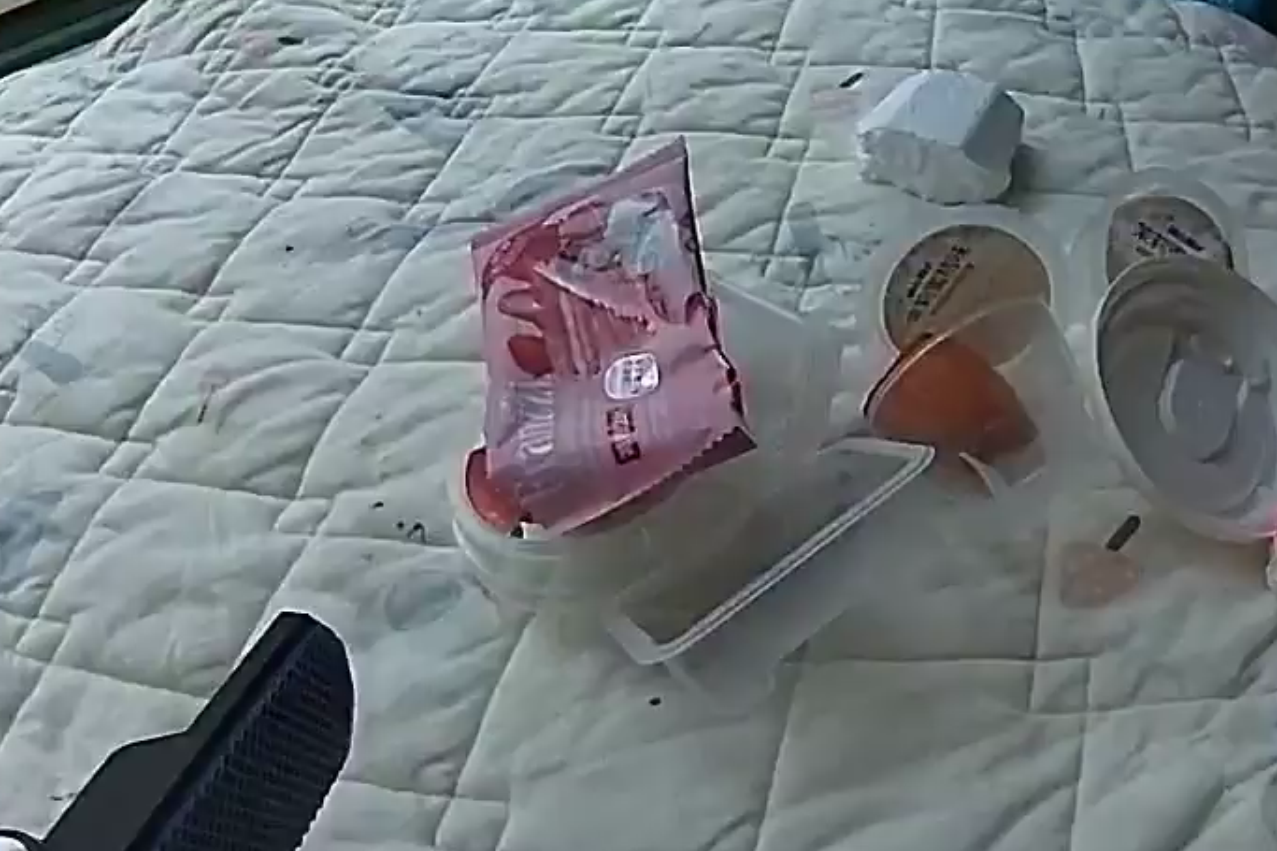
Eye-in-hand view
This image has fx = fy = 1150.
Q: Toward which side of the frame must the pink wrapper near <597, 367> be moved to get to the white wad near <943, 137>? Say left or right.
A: right
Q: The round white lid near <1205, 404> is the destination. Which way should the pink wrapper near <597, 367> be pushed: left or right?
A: right
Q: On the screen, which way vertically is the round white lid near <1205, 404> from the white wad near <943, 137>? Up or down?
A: down
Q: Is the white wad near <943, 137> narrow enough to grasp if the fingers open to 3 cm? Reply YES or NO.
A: NO
